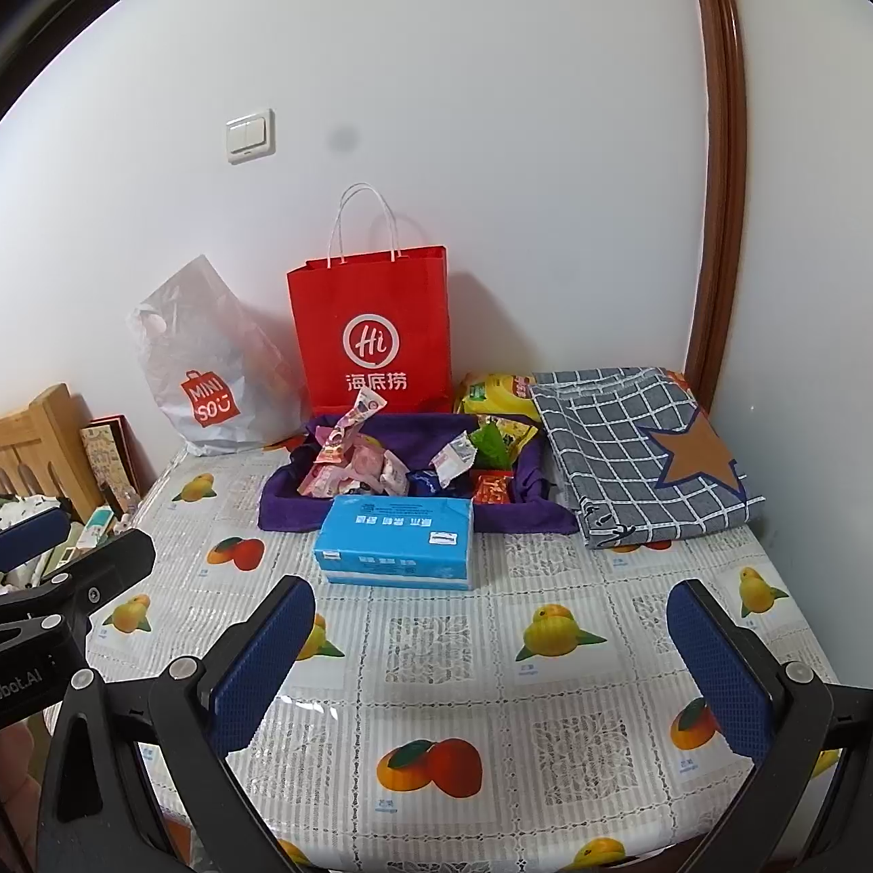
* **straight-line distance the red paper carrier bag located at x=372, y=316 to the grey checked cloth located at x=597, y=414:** 14.5 inches
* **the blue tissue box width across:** 3.6 inches
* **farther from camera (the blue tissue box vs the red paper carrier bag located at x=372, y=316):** The red paper carrier bag
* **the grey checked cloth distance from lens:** 25.0 inches
